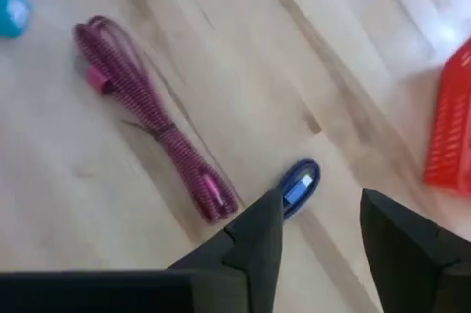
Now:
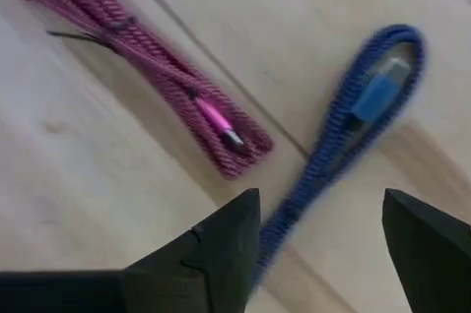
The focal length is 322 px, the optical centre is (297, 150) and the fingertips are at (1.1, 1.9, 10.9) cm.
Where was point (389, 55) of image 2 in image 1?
[305, 172]
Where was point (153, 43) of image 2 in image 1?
[183, 140]
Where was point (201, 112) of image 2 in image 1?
[204, 183]
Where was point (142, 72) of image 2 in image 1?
[170, 153]
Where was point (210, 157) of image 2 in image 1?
[200, 210]
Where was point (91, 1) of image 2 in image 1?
[151, 109]
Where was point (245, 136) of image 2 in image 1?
[225, 200]
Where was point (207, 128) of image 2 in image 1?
[205, 192]
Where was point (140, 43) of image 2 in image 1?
[176, 139]
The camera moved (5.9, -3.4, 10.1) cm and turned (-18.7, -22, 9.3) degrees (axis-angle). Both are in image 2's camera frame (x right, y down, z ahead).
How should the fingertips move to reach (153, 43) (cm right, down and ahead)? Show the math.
In image 1: (183, 140)
Lens distortion: small
Without the rotation = (183, 140) rotated by (18.7, 22, -9.3) degrees = (300, 42)
Disparity in x = 300 − 153 = 147 px
Pixels from centre = 300 − 297 = 3 px
Depth = (focal length × move right − pixels from centre × move ahead) ÷ disparity = (322 × 5.9 − 3 × 10.1) ÷ 147 = (1899.8 − 30.3) ÷ 147 = 1869.5 ÷ 147 = 12.7 cm
Right of the camera = (x − centre x) × depth ÷ focal length = (153 − 297) × 12.7 ÷ 322 = -5.7 cm
Down from the camera = (y − centre y) × depth ÷ focal length = (43 − 150) × 12.7 ÷ 322 = -4.2 cm
Offset = (right, down, depth) − fingertips = (-5.7, -4.2, 12.7) − (1.1, 1.9, 10.9) = (-6.8, -6.1, 1.8) cm
Would closing now pinch that exact spot? no
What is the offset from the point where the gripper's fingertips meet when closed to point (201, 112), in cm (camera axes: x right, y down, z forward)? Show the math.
In image 1: (204, 183)
Lens distortion: small
Without the rotation = (204, 183) rotated by (18.7, 22, -9.3) degrees = (328, 81)
Disparity in x = 328 − 201 = 127 px
Pixels from centre = 328 − 297 = 31 px
Depth = (focal length × move right − pixels from centre × move ahead) ÷ disparity = (322 × 5.9 − 31 × 10.1) ÷ 127 = (1899.8 − 313.1) ÷ 127 = 1586.7 ÷ 127 = 12.5 cm
Right of the camera = (x − centre x) × depth ÷ focal length = (201 − 297) × 12.5 ÷ 322 = -3.7 cm
Down from the camera = (y − centre y) × depth ÷ focal length = (112 − 150) × 12.5 ÷ 322 = -1.5 cm
Offset = (right, down, depth) − fingertips = (-3.7, -1.5, 12.5) − (1.1, 1.9, 10.9) = (-4.8, -3.4, 1.6) cm
Would closing now pinch that exact spot? no
